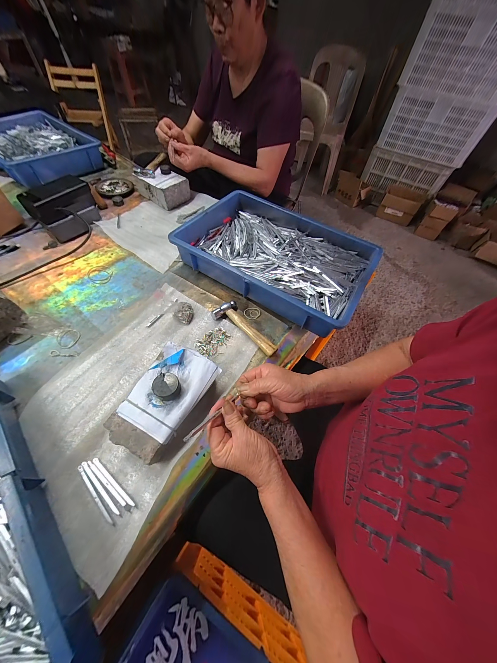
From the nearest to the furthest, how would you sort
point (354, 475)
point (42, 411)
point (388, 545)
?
point (388, 545) → point (354, 475) → point (42, 411)

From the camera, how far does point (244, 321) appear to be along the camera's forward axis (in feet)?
1.504

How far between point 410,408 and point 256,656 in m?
0.502

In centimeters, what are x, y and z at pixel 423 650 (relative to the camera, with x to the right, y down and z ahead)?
(11.1, 20.3, 13.9)

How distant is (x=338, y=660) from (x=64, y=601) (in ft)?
0.856

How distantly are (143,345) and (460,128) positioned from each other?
5.984ft

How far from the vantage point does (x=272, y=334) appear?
18.20 inches

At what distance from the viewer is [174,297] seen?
1.619 feet

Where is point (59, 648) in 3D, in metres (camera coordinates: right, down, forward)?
(-0.158, 0.266, 0.183)

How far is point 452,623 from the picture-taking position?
0.130 meters

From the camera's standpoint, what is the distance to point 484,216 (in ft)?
4.357

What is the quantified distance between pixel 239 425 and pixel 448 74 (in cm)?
177.0

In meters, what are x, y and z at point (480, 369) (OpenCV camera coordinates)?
(0.197, 0.032, 0.186)

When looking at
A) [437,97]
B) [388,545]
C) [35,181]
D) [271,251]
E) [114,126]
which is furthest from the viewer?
[114,126]

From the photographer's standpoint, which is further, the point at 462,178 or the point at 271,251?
the point at 462,178

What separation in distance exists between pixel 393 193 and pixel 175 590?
201.7cm

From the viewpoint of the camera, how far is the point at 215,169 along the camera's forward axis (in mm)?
676

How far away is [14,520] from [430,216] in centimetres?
189.7

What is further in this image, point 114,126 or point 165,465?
point 114,126

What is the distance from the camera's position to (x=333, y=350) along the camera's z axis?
103.9 cm

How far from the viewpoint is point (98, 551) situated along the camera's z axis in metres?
0.266

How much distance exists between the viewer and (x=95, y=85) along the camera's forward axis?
4.991 feet

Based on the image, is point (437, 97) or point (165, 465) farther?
point (437, 97)
